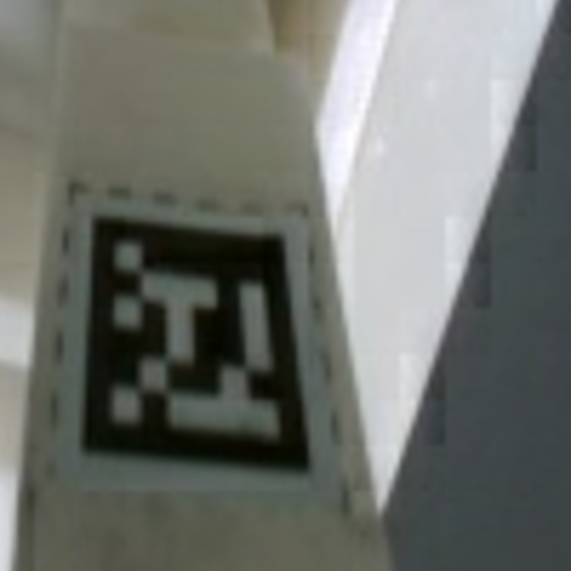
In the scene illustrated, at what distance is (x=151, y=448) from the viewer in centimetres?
8.2

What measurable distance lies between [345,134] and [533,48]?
0.027m

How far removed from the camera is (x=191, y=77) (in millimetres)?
112

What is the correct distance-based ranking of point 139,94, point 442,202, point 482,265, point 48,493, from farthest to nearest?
1. point 482,265
2. point 442,202
3. point 139,94
4. point 48,493

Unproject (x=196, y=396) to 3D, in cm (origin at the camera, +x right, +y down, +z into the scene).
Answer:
(-0.8, 0.6, 8.6)

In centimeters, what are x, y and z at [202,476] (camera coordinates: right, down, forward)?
(-0.7, 1.0, 8.2)

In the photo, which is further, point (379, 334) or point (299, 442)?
point (379, 334)

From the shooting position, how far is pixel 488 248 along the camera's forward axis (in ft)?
0.595

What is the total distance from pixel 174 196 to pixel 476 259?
9.5cm

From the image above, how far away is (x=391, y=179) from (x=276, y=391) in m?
0.052

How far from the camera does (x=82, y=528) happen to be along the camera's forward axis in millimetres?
77

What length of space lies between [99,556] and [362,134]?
0.221 feet

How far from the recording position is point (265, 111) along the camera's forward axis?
111 millimetres

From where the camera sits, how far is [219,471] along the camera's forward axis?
82 mm

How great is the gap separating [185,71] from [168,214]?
18 mm

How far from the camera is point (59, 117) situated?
0.105 m

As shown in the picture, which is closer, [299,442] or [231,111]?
[299,442]

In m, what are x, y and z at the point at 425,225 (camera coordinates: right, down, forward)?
(0.021, -0.005, 0.139)

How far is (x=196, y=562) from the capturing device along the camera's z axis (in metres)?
0.077

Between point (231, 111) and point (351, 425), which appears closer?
point (351, 425)

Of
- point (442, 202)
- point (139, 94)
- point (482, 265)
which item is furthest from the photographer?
point (482, 265)

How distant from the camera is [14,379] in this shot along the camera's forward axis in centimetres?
14.4

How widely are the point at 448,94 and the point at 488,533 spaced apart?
93mm
